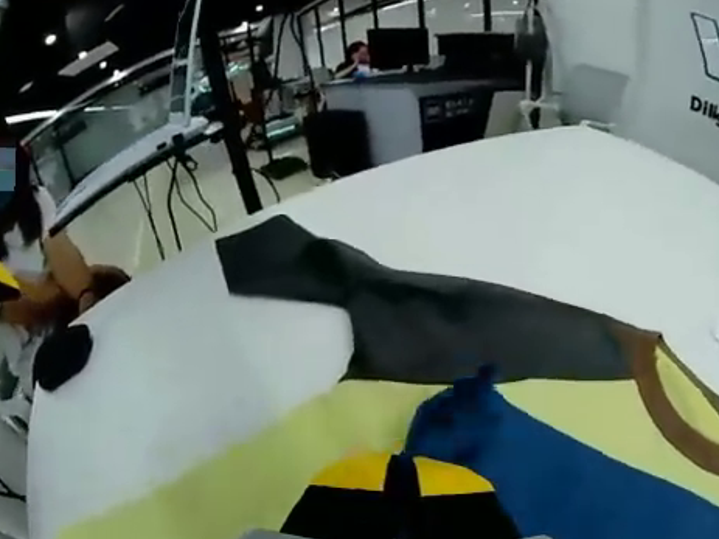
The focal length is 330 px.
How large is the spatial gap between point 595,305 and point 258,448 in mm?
239

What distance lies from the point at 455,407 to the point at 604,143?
0.71m

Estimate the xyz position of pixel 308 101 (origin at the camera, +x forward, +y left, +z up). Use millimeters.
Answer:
(3966, 730, 2254)

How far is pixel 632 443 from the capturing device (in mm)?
106

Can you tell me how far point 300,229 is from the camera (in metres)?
0.32

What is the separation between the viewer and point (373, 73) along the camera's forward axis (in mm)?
2228

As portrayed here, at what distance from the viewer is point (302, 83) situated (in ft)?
12.96

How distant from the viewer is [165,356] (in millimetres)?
222

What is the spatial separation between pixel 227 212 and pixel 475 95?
2.04 meters

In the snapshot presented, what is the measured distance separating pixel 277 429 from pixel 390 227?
0.21 metres

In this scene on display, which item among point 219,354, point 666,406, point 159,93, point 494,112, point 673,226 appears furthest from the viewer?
point 159,93

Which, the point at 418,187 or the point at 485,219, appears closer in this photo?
the point at 485,219

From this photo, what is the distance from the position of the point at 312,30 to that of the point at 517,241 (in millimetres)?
6430

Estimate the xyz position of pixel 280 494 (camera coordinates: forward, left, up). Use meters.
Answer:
(0.127, 0.042, -0.106)

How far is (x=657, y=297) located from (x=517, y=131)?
2.26m

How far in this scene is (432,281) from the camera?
20.6 cm

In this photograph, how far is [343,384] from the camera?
0.16 meters

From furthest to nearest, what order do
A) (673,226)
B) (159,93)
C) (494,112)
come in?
1. (159,93)
2. (494,112)
3. (673,226)

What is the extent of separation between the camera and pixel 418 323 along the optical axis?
189 millimetres

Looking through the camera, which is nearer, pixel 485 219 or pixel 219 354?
pixel 219 354

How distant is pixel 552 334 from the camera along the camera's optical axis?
0.17m

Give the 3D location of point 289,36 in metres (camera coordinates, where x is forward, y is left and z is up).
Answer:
(5.020, 1.455, 4.467)

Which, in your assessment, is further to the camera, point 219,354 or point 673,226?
point 673,226
